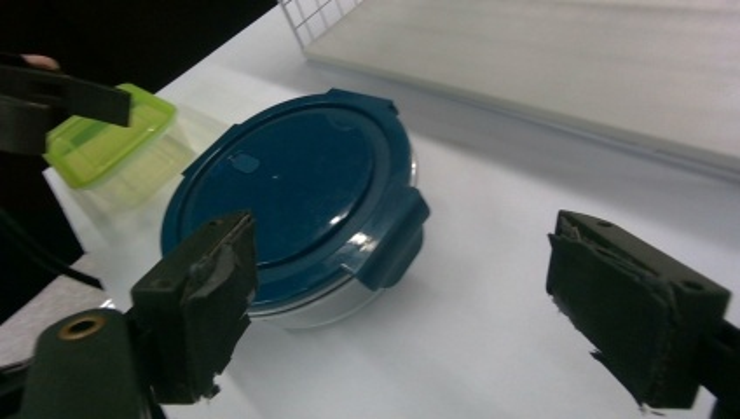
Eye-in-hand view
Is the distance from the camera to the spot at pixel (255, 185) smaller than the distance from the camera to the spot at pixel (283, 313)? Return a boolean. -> false
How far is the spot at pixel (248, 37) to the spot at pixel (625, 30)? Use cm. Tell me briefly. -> Best guess: 43.6 cm.
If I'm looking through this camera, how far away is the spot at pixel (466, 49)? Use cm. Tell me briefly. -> About 32.1 cm.
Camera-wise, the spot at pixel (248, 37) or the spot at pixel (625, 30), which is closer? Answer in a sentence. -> The spot at pixel (625, 30) is in front.
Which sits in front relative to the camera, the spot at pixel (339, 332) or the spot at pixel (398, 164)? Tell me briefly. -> Going with the spot at pixel (398, 164).
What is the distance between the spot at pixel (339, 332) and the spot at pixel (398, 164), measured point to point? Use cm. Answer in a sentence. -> I'd say 10.3 cm.
